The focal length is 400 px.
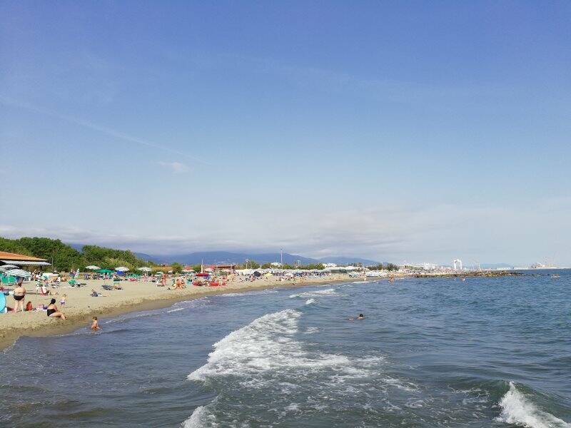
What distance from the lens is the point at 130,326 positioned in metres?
23.5

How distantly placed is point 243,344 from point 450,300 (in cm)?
3422

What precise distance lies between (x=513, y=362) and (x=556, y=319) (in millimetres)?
15952

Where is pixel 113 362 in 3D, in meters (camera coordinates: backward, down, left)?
(-14.62, 5.37, 6.22)

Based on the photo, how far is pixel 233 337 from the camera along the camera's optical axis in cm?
2045

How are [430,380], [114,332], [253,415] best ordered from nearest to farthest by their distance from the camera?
[253,415], [430,380], [114,332]

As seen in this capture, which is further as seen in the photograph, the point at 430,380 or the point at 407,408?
the point at 430,380

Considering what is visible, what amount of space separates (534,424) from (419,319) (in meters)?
19.9

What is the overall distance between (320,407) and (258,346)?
862 centimetres

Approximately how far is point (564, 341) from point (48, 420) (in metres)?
21.9

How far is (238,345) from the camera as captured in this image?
18.4 metres

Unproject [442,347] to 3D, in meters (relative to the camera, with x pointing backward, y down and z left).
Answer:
(-17.94, 5.95, -7.00)

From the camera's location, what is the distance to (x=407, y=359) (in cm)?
1559

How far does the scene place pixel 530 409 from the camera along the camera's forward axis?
1006 cm

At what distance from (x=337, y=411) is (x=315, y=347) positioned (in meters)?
8.23

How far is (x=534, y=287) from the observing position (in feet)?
252

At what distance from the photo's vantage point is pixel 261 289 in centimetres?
6950

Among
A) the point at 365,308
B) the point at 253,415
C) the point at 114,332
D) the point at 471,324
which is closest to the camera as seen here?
the point at 253,415

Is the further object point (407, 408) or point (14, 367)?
point (14, 367)

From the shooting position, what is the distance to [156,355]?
51.9ft

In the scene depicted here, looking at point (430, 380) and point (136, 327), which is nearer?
point (430, 380)

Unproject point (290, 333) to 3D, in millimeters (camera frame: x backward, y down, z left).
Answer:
(-22406, 6641, -258)

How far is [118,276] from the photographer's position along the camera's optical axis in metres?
63.9
